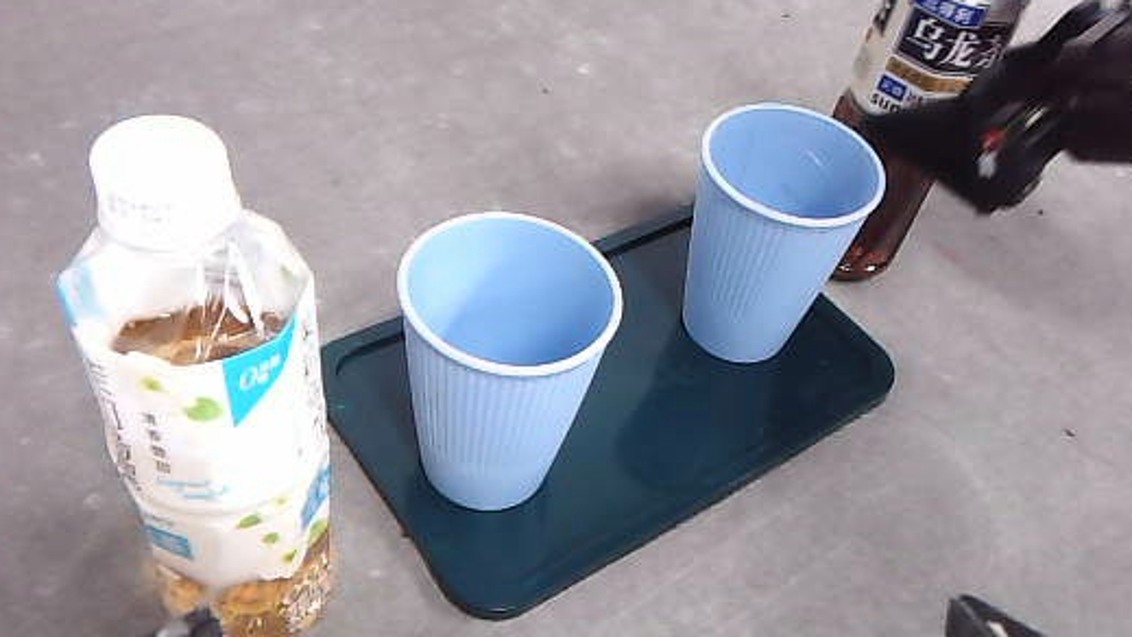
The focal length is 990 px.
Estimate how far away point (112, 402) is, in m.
0.267
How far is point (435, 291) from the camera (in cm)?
38.5
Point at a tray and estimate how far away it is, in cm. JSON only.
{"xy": [681, 426], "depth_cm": 47.7}
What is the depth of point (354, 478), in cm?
43.4
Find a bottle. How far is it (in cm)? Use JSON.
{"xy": [186, 295], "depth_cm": 25.2}
